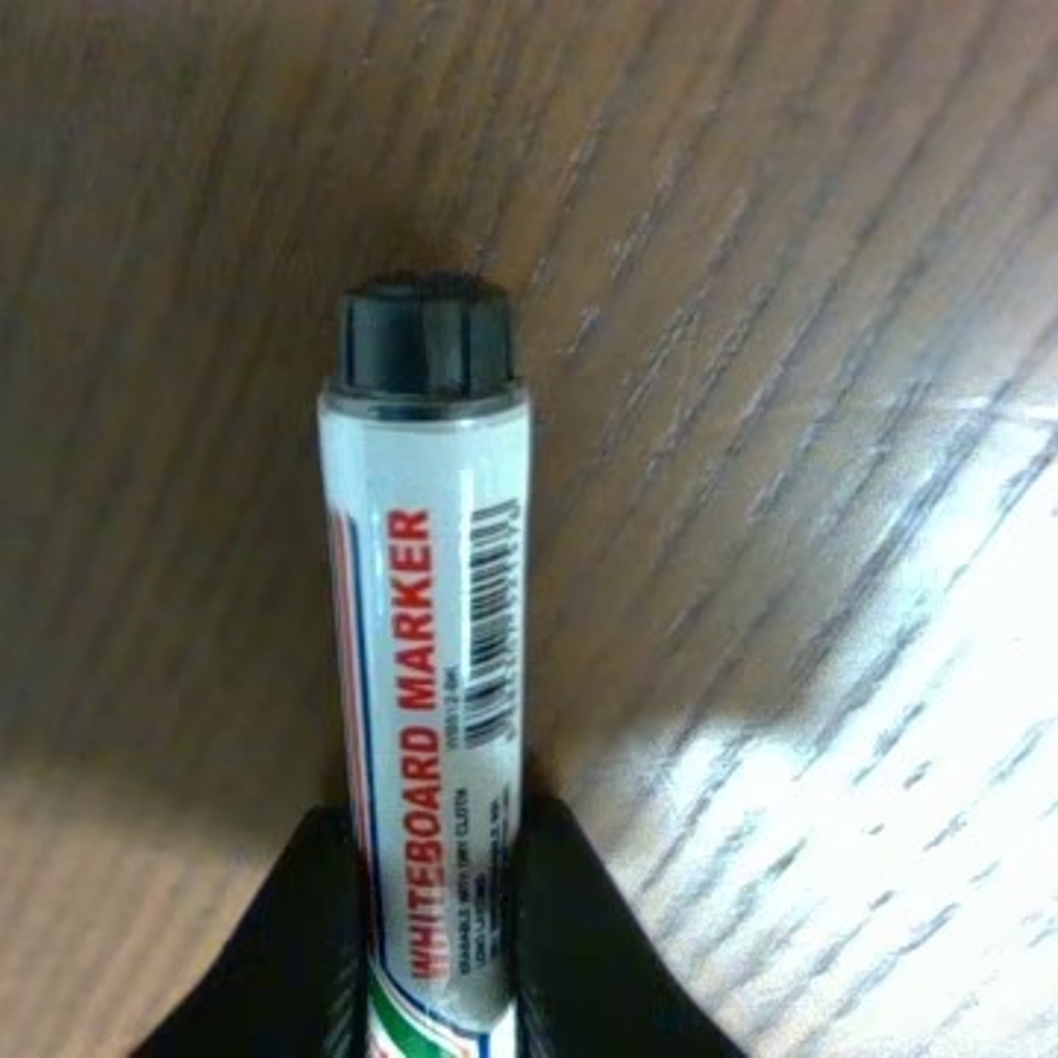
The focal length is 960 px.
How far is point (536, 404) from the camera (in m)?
0.080
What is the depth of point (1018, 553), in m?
0.080
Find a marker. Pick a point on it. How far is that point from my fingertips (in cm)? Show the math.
Where the fingertips would meet: at (450, 875), depth ≈ 9.5 cm
Marker: at (424, 421), depth ≈ 6.7 cm
Ahead = object depth - fingertip depth = 6.7 - 9.5 = -2.8 cm
Right of the fingertips ≈ -0.2 cm
Down from the fingertips ≈ -4.2 cm
Total distance = √(ahead² + right² + down²) = √((-2.8)² + (-0.2)² + (-4.2)²) = 5.1 cm
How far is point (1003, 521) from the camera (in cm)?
7.9
